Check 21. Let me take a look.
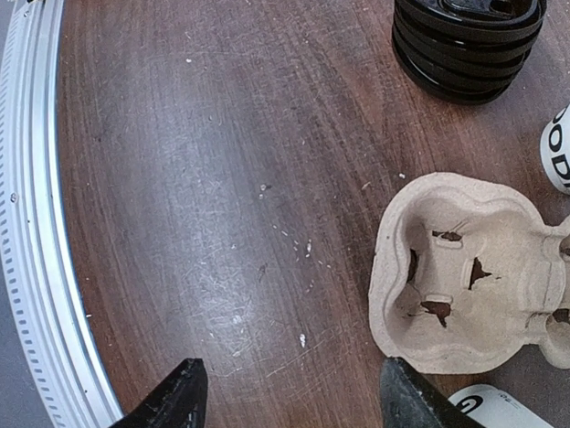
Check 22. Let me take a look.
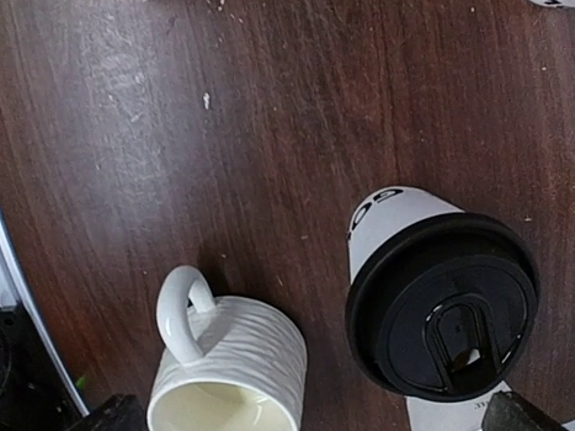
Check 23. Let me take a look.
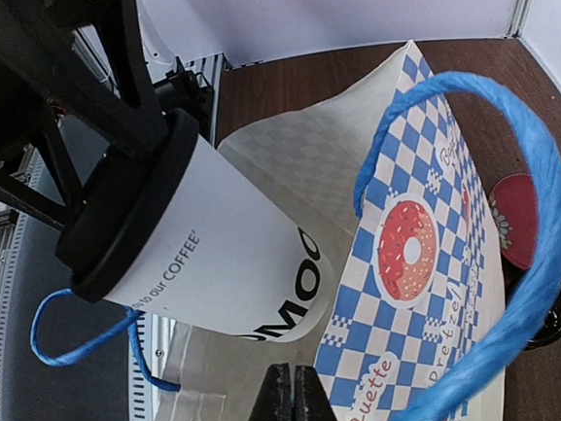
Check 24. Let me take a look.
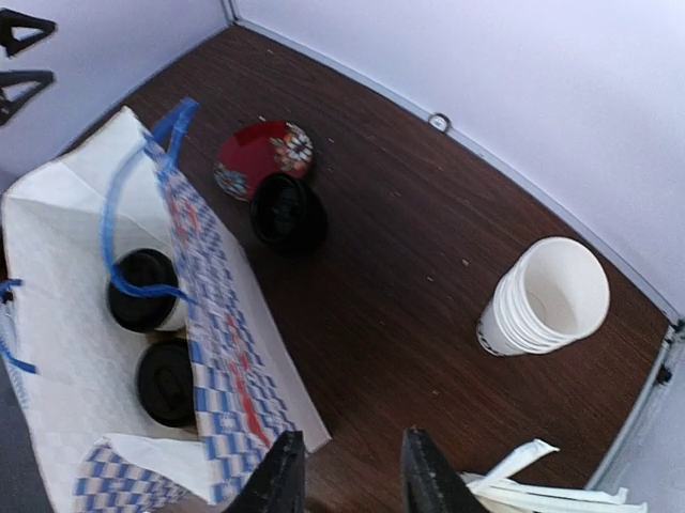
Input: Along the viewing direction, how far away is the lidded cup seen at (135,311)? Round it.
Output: 32 centimetres
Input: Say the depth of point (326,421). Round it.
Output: 39 centimetres
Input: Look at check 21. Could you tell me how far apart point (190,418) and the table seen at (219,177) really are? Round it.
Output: 16 centimetres
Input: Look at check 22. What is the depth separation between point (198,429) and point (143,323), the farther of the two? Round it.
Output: 4 centimetres
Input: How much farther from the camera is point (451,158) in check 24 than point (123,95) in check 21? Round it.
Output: 31 centimetres
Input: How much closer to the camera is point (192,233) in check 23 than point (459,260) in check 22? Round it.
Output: 4 centimetres
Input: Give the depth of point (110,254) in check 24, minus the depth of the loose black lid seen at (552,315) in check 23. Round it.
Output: 8 centimetres
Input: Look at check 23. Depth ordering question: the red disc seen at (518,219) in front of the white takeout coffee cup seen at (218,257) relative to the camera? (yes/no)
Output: no
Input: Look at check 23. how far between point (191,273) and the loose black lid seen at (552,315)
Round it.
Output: 36 centimetres
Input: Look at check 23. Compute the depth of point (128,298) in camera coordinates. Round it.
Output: 11 centimetres
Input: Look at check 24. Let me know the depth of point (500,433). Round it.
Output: 37 centimetres
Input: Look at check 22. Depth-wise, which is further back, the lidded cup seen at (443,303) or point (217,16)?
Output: point (217,16)
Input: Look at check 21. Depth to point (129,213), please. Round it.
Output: 22 centimetres
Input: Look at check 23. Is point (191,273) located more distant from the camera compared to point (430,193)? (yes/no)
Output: no
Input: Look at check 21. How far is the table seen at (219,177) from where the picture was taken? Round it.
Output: 21 centimetres
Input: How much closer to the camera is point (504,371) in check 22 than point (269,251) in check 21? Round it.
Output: 5 centimetres
